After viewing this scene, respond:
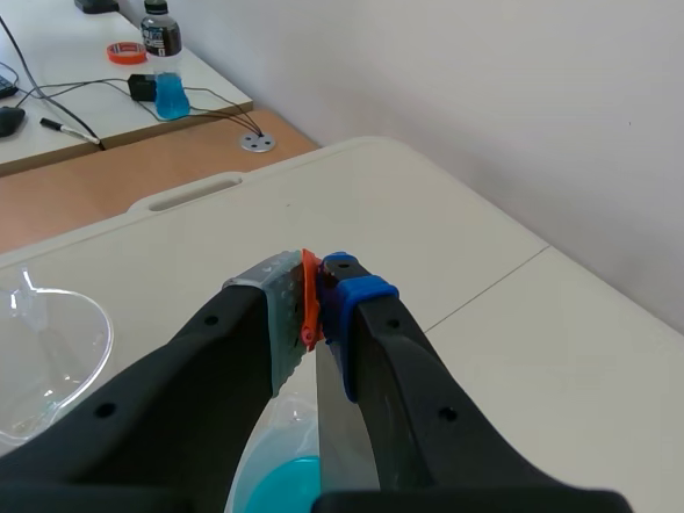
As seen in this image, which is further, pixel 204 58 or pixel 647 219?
pixel 204 58

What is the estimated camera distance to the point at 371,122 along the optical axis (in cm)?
81.5

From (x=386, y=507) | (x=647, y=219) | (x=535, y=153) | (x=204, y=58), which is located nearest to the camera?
(x=386, y=507)

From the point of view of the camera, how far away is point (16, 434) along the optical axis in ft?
0.97

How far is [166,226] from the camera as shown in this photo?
43.6 cm

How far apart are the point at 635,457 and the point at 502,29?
0.49 meters

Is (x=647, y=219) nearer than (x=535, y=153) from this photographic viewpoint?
Yes

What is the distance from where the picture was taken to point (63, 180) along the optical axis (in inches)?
31.81

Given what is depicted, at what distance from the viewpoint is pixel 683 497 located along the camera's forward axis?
0.985 ft

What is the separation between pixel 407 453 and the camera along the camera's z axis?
6.4 cm

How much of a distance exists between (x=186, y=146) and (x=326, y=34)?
1.148 feet

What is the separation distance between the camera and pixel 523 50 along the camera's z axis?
1.806ft

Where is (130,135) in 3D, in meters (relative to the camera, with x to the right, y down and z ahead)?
(-0.419, -0.241, 0.914)

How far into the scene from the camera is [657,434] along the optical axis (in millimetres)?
331

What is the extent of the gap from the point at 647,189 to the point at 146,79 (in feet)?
3.11

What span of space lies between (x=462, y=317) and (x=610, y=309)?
14.9cm

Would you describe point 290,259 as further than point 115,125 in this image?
No

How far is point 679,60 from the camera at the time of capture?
17.05 inches

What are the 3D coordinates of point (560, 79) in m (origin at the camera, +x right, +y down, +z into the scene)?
(0.261, -0.212, 0.529)

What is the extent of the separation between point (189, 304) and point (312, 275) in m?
0.28

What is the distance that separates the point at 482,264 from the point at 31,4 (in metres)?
1.51

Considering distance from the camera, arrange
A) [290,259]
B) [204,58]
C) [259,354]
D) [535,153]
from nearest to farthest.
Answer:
[259,354]
[290,259]
[535,153]
[204,58]

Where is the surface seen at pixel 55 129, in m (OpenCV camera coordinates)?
(-0.554, -0.246, 0.892)
